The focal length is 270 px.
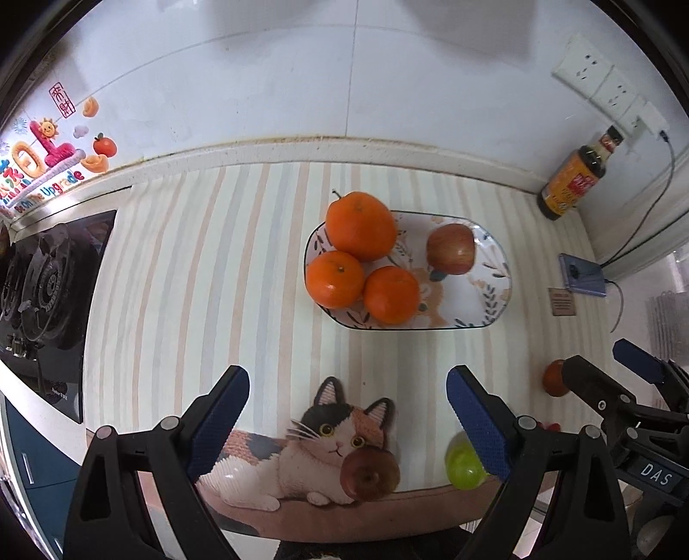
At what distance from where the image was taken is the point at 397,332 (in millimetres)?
318

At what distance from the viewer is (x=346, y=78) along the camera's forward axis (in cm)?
25.7

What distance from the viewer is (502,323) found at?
330 mm

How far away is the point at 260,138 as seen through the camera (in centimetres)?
35.1

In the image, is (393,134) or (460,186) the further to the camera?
(460,186)

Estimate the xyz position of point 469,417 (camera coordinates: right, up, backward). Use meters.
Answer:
(0.048, -0.049, -0.088)

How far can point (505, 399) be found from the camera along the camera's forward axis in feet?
0.974

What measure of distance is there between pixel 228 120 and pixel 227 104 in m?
0.031

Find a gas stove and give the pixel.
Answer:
(39, 284)

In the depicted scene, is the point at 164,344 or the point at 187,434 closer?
the point at 187,434

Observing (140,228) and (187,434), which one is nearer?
(187,434)

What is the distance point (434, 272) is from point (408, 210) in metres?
0.106

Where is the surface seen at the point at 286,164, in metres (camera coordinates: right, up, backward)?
(-0.100, 0.210, -0.391)

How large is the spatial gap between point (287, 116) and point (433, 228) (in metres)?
0.267

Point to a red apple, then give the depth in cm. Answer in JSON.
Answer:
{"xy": [451, 249], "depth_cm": 29.1}

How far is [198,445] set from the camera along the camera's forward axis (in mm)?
63

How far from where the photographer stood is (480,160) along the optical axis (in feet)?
1.234

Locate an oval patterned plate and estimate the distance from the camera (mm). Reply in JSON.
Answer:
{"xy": [487, 297], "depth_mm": 328}

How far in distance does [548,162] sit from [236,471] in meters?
0.704

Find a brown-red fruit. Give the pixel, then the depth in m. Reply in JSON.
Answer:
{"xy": [369, 473], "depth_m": 0.218}

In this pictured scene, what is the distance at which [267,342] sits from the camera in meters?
0.306
